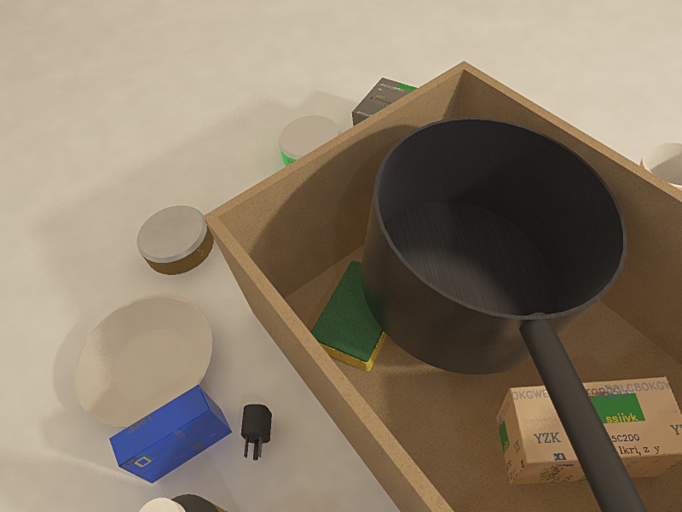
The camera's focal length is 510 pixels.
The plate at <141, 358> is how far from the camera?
Along the camera's viewing axis, the plate at <141, 358> is 547 mm out.
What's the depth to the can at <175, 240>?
The picture puts the can at <175, 240> at a depth of 596 mm.
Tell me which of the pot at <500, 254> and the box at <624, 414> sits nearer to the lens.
Of the box at <624, 414> and the pot at <500, 254>, the one nearer the lens is the box.
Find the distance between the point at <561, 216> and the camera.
In this image, the depth of the point at <561, 216> is roughly 479 mm.
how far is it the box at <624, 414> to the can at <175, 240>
The 3D distance between the box at <624, 414> and the can at <175, 240> comes to 479 mm.
